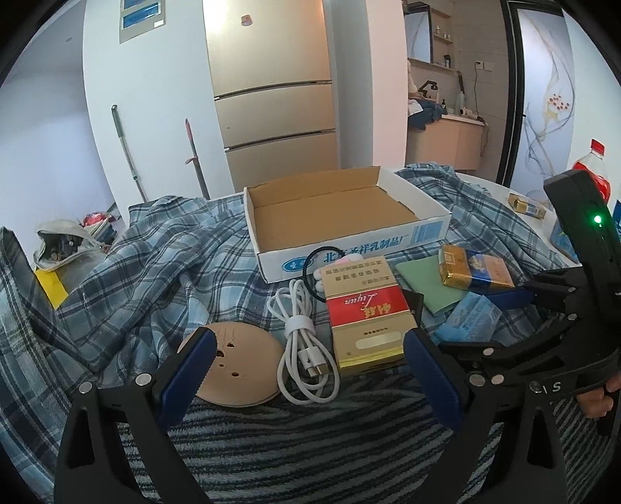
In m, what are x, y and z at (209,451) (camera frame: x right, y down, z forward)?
(-0.054, 0.103, 0.089)

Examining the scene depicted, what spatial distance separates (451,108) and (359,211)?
2050 millimetres

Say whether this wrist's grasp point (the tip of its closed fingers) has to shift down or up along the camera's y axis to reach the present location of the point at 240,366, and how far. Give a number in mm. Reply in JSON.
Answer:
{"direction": "down", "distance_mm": 35}

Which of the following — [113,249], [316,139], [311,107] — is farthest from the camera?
[316,139]

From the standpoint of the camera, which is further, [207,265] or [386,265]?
[207,265]

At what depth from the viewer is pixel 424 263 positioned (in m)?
0.236

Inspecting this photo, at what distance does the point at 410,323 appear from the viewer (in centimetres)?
14.3

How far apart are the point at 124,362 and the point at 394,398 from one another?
207 mm

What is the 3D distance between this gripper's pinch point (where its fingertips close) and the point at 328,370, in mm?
44

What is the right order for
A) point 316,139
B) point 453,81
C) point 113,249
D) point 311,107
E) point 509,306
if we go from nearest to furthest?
point 509,306, point 113,249, point 311,107, point 316,139, point 453,81

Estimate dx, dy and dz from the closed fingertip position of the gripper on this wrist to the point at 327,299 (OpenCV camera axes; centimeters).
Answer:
(1.2, -0.8, 3.8)

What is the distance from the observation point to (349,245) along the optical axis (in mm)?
236

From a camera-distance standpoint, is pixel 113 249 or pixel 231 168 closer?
pixel 113 249

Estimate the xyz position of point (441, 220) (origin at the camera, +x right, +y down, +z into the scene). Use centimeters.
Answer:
(16.0, -5.0, 25.6)

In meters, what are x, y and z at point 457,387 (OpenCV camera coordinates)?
(0.050, 0.042, 0.061)

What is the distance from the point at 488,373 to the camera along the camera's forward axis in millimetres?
91

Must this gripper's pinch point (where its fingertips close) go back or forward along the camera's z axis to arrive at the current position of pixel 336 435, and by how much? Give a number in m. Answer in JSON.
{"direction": "back", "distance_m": 0.023}

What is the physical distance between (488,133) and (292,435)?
2.176 meters

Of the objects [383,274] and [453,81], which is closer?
[383,274]

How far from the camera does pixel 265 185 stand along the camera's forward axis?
35.4 centimetres

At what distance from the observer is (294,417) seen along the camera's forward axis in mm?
118

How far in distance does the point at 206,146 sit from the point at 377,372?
5.143 feet

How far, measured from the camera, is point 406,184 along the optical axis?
332 mm

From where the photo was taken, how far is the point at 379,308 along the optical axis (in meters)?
0.155

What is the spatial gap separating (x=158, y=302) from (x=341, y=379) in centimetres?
19.7

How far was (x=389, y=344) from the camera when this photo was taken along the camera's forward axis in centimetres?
13.5

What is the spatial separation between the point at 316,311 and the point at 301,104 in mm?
996
